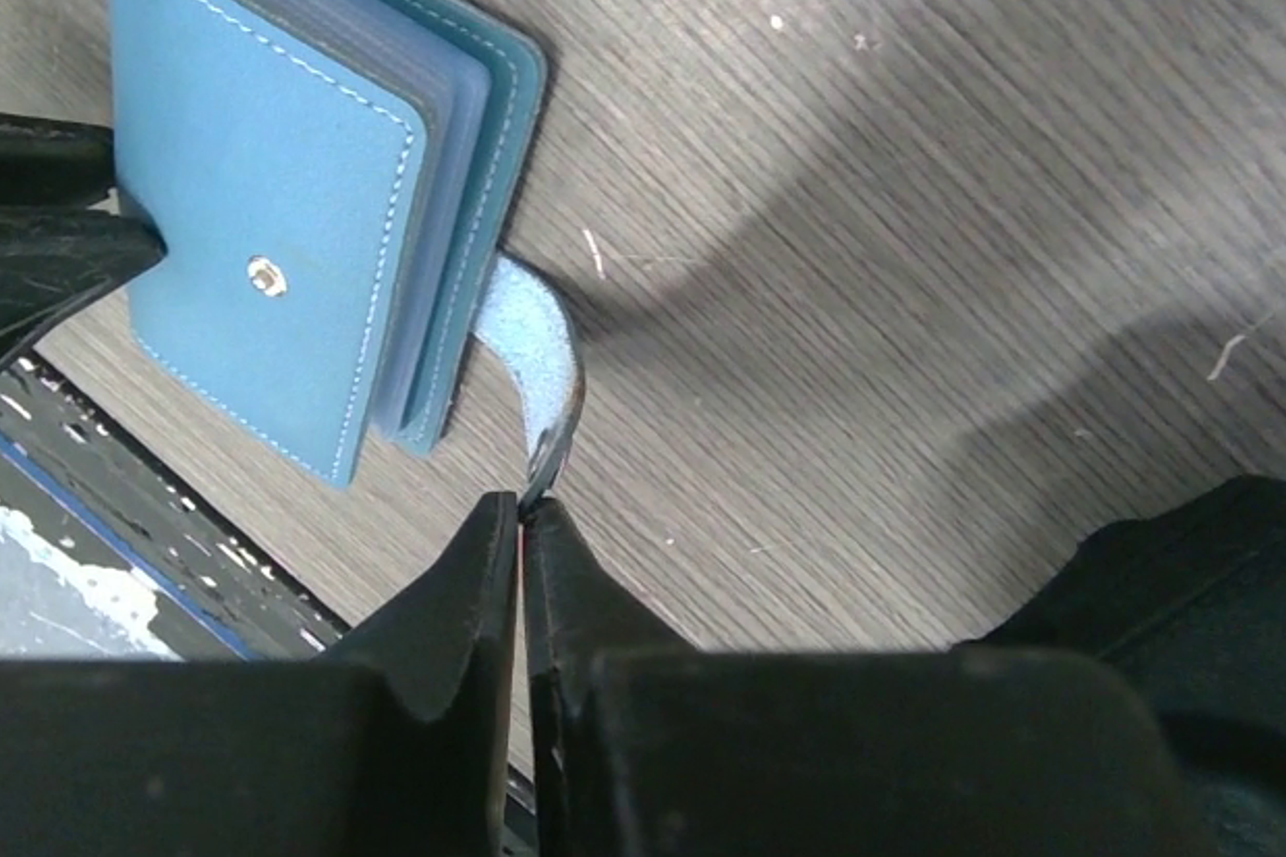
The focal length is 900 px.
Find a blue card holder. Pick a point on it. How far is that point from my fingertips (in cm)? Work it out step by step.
Where the fingertips would meet: at (516, 512), depth ≈ 14.9 cm
Blue card holder: at (328, 92), depth ≈ 13.3 cm
Ahead = object depth - fingertip depth = 13.3 - 14.9 = -1.6 cm
Right of the fingertips ≈ -2.8 cm
Down from the fingertips ≈ -6.4 cm
Straight-line distance = √(ahead² + right² + down²) = √((-1.6)² + (-2.8)² + (-6.4)²) = 7.2 cm
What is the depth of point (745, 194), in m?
0.141
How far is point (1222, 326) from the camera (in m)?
0.121
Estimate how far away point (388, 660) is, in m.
0.079
